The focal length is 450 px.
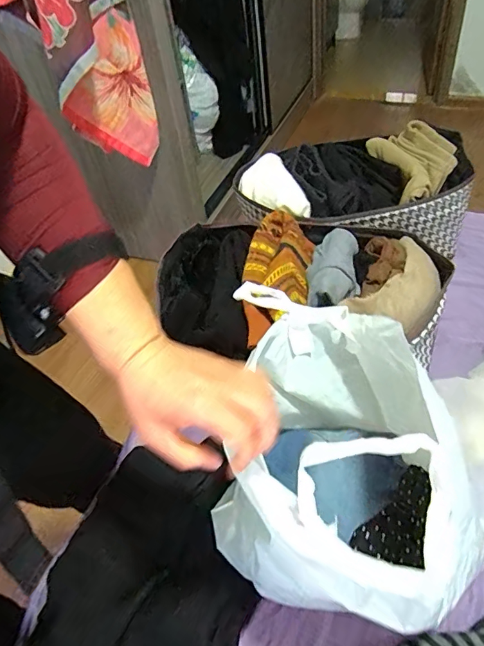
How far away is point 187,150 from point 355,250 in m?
0.849

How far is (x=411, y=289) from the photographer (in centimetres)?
67.6

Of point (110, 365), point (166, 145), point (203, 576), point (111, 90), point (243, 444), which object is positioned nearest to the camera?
point (243, 444)

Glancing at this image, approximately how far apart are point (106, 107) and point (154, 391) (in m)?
1.122

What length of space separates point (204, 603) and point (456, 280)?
74.9 centimetres

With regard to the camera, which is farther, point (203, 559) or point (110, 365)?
point (203, 559)

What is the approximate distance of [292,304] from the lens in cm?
55.2

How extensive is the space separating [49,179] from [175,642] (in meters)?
0.511

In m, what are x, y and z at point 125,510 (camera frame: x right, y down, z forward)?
(-0.144, 0.236, 0.616)

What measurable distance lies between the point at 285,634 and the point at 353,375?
0.315 m

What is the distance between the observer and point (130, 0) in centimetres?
109.8

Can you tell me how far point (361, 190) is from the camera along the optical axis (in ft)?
2.934

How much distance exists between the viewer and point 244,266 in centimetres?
73.3

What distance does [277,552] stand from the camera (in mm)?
461

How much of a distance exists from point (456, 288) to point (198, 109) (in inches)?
56.86

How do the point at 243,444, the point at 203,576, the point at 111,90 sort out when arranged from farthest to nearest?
the point at 111,90 > the point at 203,576 > the point at 243,444

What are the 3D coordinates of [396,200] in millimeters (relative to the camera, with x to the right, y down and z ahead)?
(313, -248, 858)

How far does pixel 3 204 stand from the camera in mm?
353

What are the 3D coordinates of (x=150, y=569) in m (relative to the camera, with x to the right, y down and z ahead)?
(-0.106, 0.295, 0.585)

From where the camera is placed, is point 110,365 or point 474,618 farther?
point 474,618

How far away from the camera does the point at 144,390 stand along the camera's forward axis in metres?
0.359

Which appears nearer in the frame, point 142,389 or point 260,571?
point 142,389

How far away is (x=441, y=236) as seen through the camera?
0.911 metres
